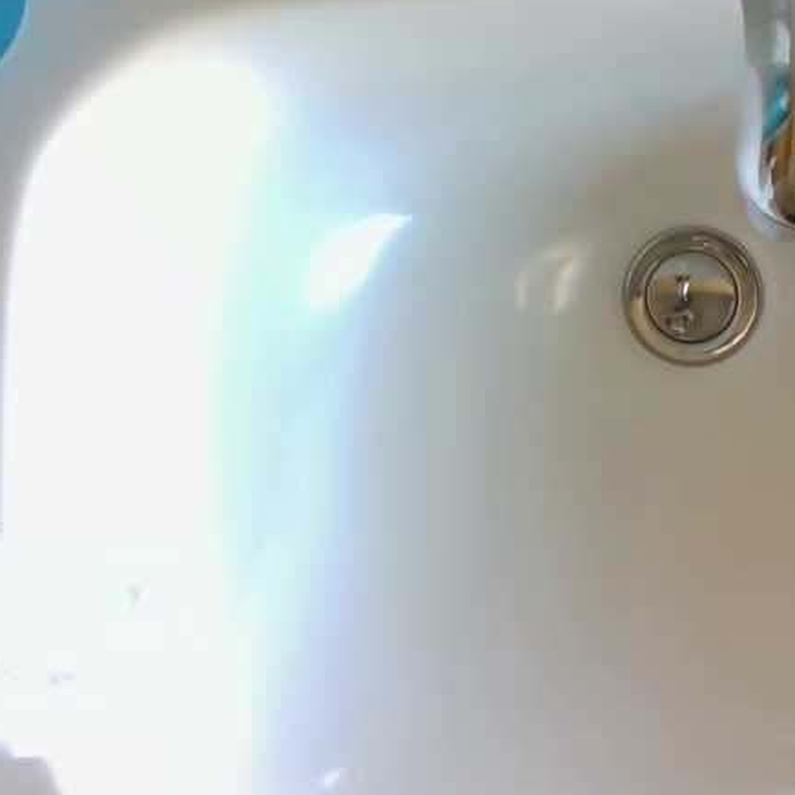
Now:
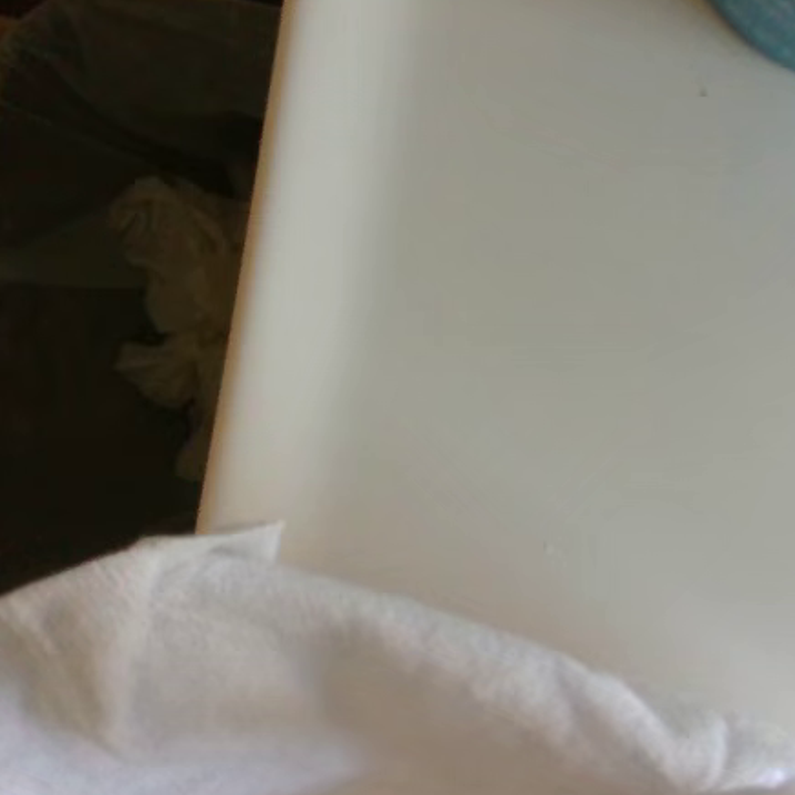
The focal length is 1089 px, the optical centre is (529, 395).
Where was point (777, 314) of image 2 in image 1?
out of view
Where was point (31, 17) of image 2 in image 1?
out of view
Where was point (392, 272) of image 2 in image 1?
out of view
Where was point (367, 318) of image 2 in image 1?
out of view
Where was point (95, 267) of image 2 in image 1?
out of view
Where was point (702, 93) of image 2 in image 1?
out of view
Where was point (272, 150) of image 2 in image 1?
out of view
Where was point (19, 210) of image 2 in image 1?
out of view
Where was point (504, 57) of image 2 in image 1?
out of view
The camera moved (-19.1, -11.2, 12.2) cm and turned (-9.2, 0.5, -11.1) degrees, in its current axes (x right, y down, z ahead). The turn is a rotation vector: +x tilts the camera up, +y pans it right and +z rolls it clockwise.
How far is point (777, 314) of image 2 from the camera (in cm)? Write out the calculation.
In image 1: out of view, so can't triangulate
Depth ≈ 15.6 cm
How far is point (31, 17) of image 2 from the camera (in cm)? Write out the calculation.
In image 1: out of view, so can't triangulate
Depth ≈ 58.4 cm
